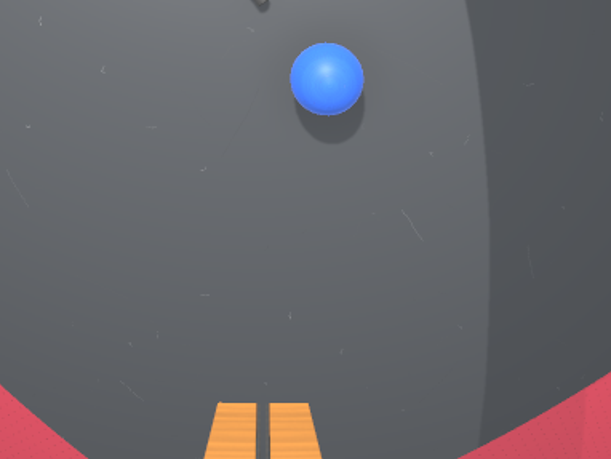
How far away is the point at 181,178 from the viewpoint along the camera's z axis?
1.506ft

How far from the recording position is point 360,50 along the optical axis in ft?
1.362

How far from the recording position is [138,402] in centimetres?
58.0

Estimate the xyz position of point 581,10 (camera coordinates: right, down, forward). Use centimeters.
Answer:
(24.9, -19.1, 40.1)

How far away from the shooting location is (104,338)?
53.7 cm

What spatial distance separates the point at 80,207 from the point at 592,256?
20.66 inches

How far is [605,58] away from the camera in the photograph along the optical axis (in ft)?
1.378

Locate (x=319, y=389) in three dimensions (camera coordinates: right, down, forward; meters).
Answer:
(0.017, 0.179, 0.576)

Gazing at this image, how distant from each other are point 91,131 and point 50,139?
0.043 m

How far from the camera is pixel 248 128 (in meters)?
0.442

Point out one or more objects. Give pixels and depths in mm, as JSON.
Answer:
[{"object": "ball", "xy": [327, 79], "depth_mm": 370}]

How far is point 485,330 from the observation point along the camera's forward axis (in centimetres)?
54.8

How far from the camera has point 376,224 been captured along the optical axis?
486mm

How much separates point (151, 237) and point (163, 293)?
63mm

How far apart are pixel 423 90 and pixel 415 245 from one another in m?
0.148
